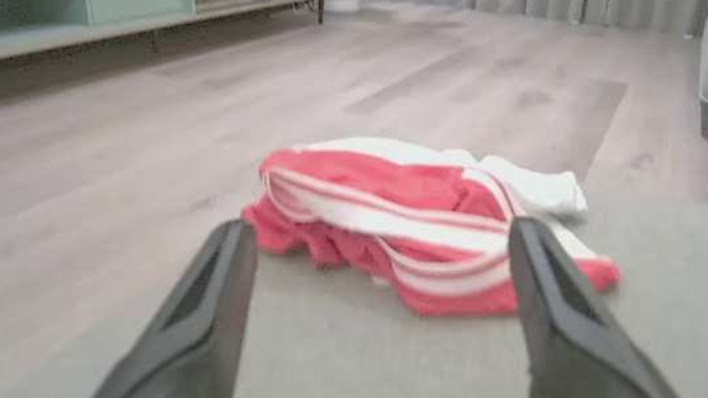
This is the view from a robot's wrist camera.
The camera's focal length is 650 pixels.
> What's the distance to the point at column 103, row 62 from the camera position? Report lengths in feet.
~7.5 ft
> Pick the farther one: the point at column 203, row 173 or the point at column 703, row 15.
The point at column 703, row 15
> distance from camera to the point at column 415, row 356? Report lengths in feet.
~1.0 ft
